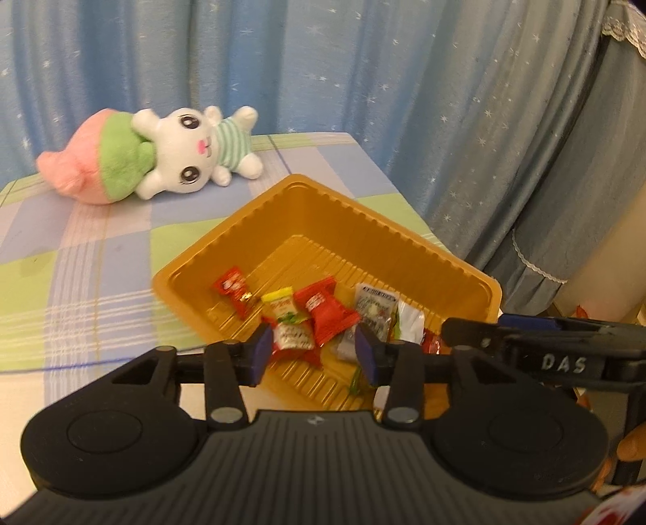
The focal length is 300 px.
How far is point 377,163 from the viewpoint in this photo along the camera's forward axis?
864mm

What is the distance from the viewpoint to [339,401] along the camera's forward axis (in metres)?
0.25

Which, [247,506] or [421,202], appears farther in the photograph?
[421,202]

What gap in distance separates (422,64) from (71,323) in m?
0.88

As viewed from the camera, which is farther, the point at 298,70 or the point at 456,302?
the point at 298,70

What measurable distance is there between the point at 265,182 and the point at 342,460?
1.446 ft

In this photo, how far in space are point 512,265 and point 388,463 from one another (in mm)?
1354

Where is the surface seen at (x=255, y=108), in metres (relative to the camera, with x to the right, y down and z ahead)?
(-0.136, -0.336, 0.618)

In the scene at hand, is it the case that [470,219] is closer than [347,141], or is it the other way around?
[347,141]

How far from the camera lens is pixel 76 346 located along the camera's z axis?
23.2cm

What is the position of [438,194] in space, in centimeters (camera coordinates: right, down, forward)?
(49.3, -24.6, 112.6)

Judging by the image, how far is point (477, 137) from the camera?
3.024ft

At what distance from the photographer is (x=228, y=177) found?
428 mm

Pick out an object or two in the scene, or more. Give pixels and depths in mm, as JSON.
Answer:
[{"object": "orange plastic tray", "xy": [404, 238], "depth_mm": 307}]

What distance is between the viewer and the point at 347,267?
35.0 cm

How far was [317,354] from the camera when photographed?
25.8 centimetres

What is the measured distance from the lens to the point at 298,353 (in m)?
0.25

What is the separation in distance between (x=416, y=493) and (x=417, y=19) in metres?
0.82
